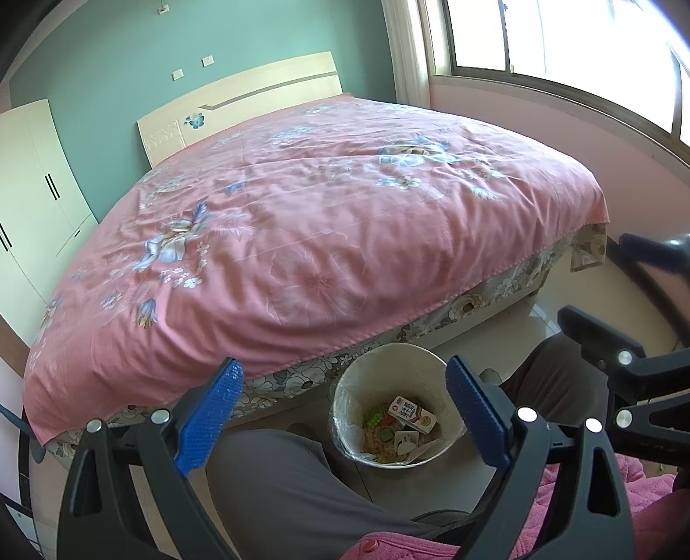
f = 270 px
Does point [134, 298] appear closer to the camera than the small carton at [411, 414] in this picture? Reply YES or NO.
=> YES
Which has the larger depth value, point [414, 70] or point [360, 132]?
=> point [414, 70]
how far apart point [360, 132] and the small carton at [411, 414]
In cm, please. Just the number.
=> 89.5
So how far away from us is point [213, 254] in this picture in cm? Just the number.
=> 41.6
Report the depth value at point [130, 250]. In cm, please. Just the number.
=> 53.9
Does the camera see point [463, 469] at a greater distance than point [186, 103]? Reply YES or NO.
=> NO
